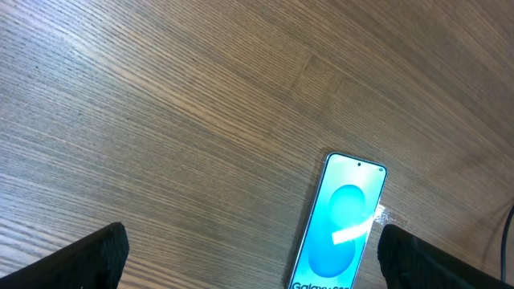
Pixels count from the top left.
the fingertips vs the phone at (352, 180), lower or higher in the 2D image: lower
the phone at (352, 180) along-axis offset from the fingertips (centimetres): 13.8
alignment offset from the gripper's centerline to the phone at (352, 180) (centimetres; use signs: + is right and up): (9.1, -6.7)
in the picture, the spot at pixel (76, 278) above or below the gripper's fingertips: below
